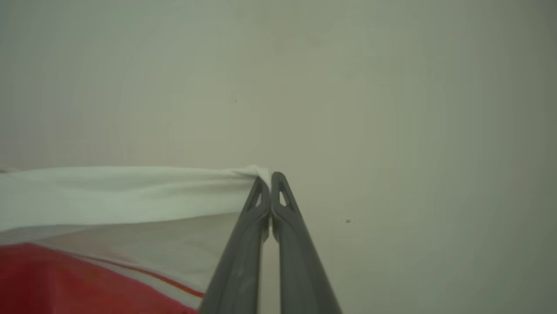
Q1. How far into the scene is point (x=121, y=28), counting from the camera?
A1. Point (x=121, y=28) sits about 12.8 inches away.

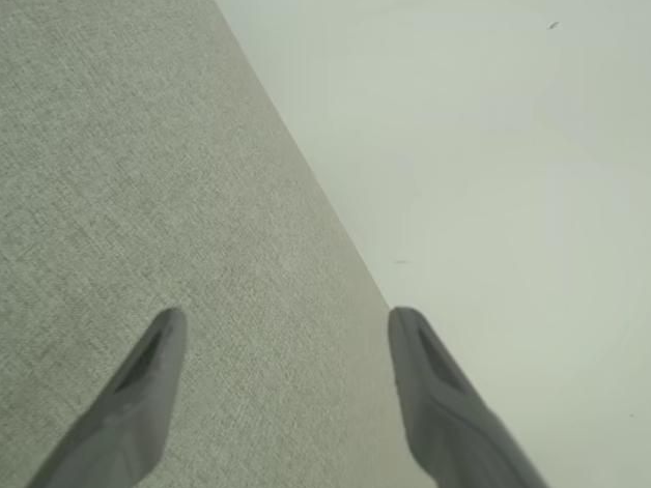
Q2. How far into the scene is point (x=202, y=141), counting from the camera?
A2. Point (x=202, y=141) sits about 11.0 inches away.

